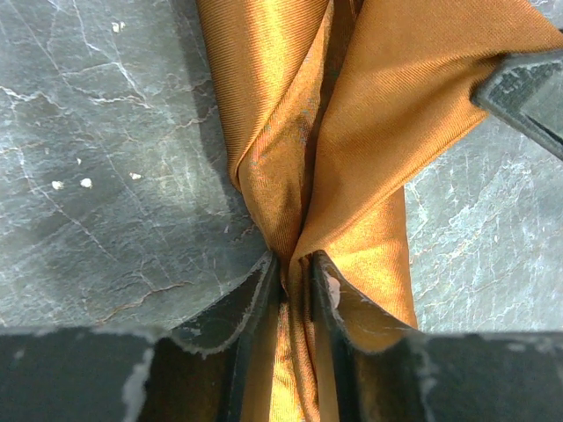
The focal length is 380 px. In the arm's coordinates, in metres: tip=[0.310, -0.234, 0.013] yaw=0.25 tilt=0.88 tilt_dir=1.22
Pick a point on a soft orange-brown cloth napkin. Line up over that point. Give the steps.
Soft orange-brown cloth napkin: pixel (345, 75)
Spot straight below the gripper: (282, 254)
Error right in the picture: about 0.011 m
Error up in the picture: about 0.068 m
Picture right, in the arm's axes = (cos(yaw), sin(yaw)) = (cos(0.25), sin(0.25)) = (0.969, 0.247)
Picture up, in the arm's axes = (-sin(yaw), cos(yaw)) = (-0.247, 0.969)
Move = error right * picture right + error up * picture up = 0.011 * (0.969, 0.247) + 0.068 * (-0.247, 0.969) = (-0.006, 0.069) m
New position = tip + move = (0.310, -0.234) + (-0.006, 0.069) = (0.304, -0.165) m
Length of the move = sqrt((-0.006)^2 + 0.069^2) = 0.069 m
Lined up before the move (within 0.02 m)? 0.069 >= 0.02, so no
